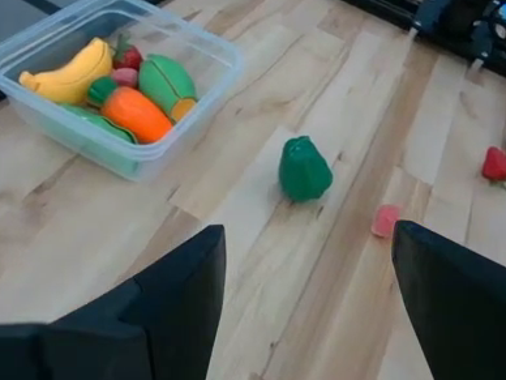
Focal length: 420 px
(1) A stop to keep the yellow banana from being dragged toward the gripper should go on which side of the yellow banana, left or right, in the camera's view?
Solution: right
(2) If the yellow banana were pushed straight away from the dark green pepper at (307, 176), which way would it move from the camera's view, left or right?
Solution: left
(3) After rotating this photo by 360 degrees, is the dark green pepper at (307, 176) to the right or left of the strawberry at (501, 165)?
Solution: left
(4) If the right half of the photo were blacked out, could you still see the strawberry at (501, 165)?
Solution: no
